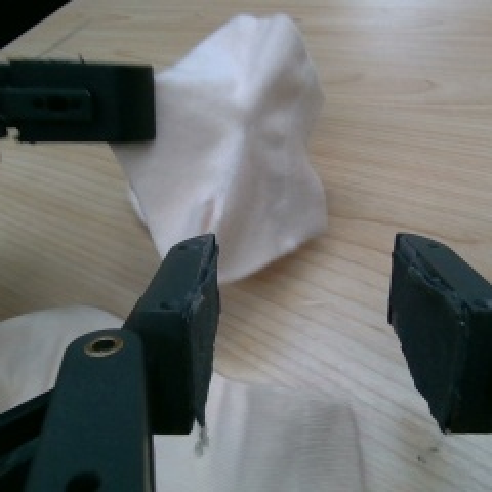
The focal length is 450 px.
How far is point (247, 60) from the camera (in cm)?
15.9
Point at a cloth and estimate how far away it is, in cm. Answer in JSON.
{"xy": [224, 179], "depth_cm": 15.3}
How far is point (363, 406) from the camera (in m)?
0.14
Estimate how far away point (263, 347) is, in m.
0.16
